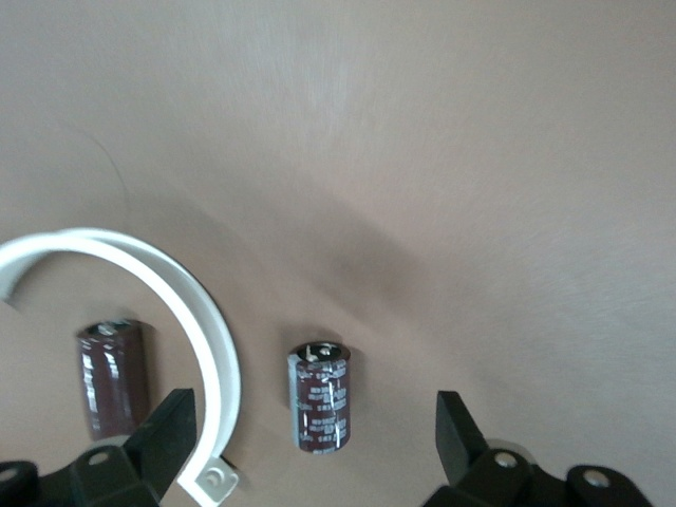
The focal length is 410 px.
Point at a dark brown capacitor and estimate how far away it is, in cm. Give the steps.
Location: (320, 399)
Edge pixels: (318, 341), (318, 453)
Size in pixels = 453 − 341 = 112 px
Real size ≈ 5.3 cm
Distance from the camera = focal length × real size / size in pixels = 410 × 5.3 / 112 = 19.4 cm
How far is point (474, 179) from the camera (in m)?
0.19
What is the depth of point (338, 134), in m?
0.19
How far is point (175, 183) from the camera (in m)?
0.21
